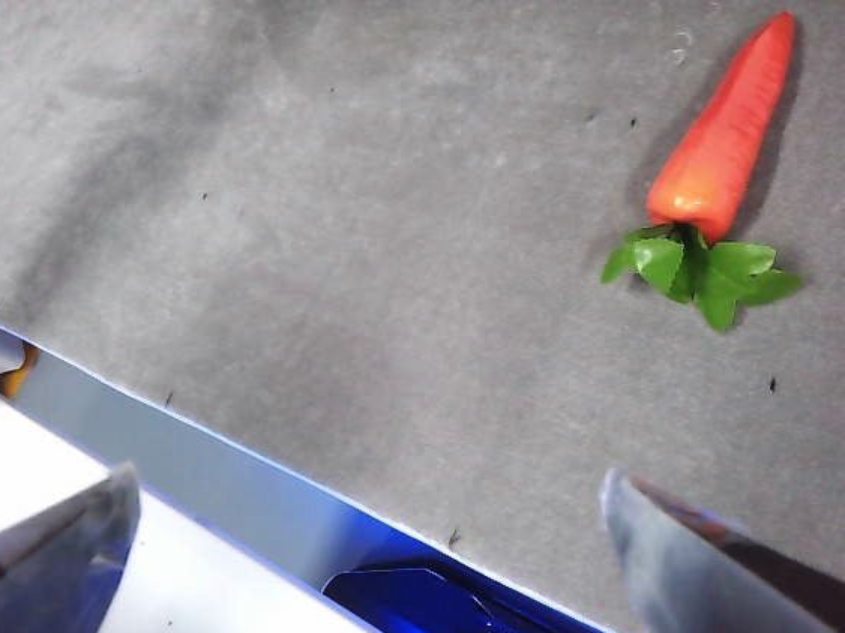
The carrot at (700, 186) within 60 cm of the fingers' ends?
Yep.
